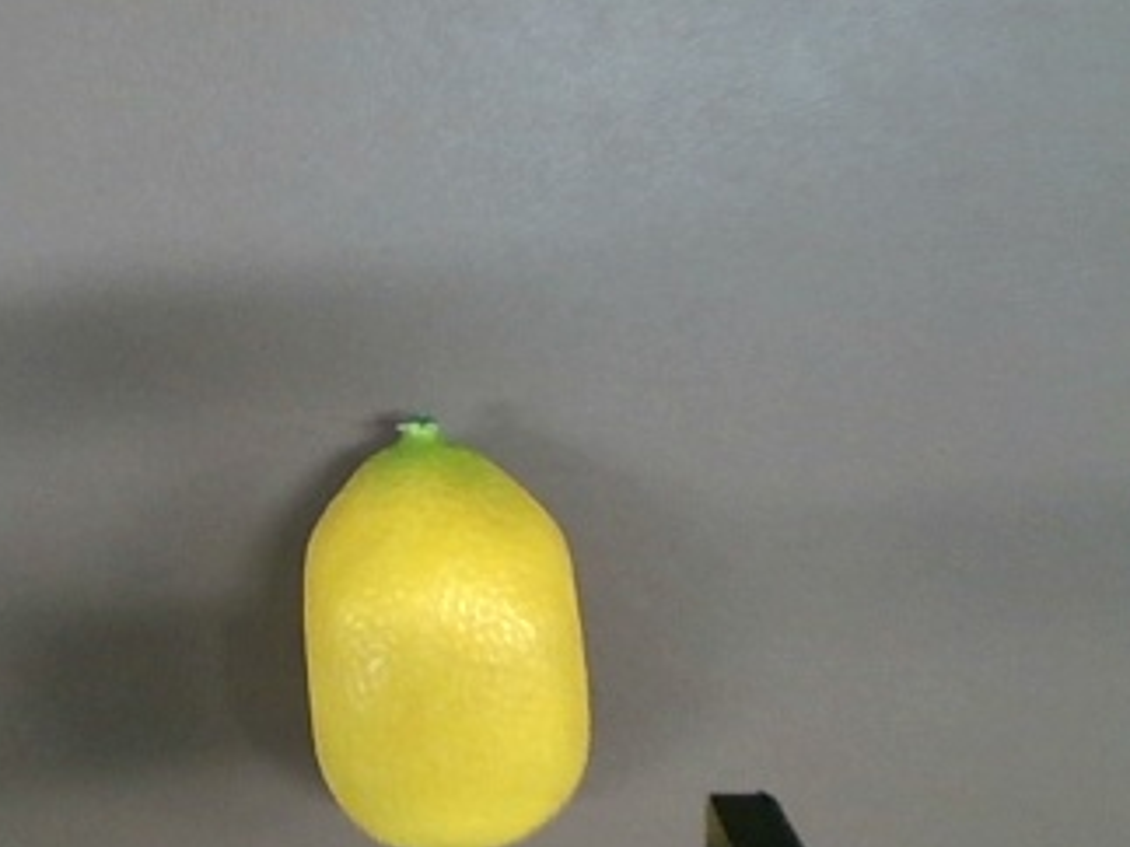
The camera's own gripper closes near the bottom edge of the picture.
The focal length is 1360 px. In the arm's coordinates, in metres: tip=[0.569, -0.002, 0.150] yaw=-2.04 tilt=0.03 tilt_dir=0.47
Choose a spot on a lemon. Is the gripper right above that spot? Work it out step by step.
Lemon: pixel (442, 589)
Where the gripper would land: (349, 588)
Gap right in the picture: about 0.017 m
Gap up in the picture: about 0.001 m
Picture right, in the arm's axes = (cos(yaw), sin(yaw)) = (cos(-2.04), sin(-2.04)) = (-0.452, -0.892)
Picture up, in the arm's axes = (-sin(yaw), cos(yaw)) = (0.892, -0.452)
Move = gap right * picture right + gap up * picture up = 0.017 * (-0.452, -0.892) + 0.001 * (0.892, -0.452) = (-0.007, -0.016) m
Goal = tip + move = (0.569, -0.002) + (-0.007, -0.016) = (0.562, -0.018) m
Length of the move = sqrt((-0.007)^2 + (-0.016)^2) = 0.017 m
Lined up (within 0.02 m)? 0.017 < 0.02, so yes
